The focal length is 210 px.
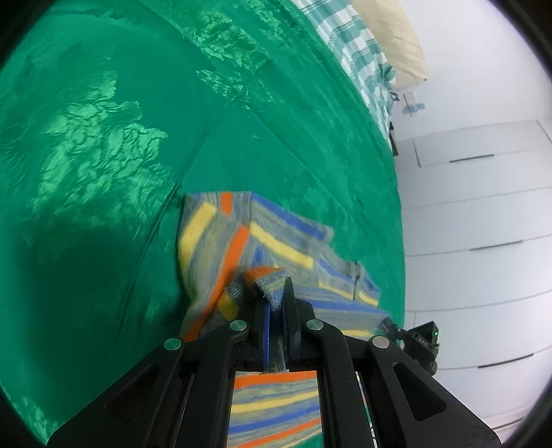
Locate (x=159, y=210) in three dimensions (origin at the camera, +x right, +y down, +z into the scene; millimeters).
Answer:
(-64, -11, 109)

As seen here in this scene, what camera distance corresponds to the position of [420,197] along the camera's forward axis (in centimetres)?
146.3

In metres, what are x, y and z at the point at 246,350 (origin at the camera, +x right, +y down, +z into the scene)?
(-0.010, 0.045, 0.070)

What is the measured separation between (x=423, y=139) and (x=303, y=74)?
6.671ft

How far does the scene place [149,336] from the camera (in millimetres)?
92

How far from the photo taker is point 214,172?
0.468 ft

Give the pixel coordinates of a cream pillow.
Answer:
(396, 37)

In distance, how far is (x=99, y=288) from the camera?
76 mm

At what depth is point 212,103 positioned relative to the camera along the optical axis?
145mm

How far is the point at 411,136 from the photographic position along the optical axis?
1.623 meters

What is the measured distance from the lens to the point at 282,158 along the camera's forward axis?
205 millimetres

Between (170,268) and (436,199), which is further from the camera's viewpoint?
(436,199)

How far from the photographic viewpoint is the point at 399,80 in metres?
1.031

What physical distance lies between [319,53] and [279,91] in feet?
1.146

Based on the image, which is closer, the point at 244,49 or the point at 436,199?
the point at 244,49

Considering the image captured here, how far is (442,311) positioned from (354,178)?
139.9 cm

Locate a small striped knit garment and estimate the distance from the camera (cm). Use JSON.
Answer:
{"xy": [241, 241], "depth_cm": 13.5}

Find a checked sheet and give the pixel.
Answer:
[358,51]

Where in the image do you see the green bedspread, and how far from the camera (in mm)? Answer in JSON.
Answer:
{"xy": [103, 137], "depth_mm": 82}

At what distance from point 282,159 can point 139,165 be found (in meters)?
0.139

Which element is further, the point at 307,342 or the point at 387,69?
the point at 387,69
